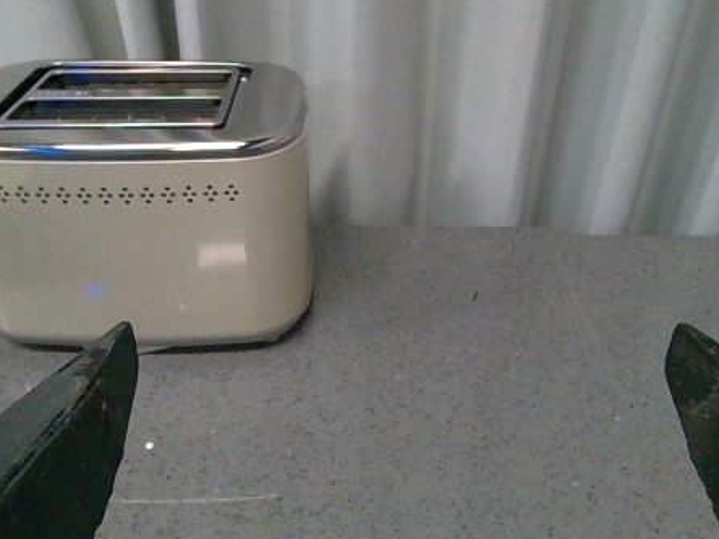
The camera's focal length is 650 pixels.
Q1. Distance of the toaster at <135, 191> from the gripper fingertips?
A1. Approx. 33.5 cm

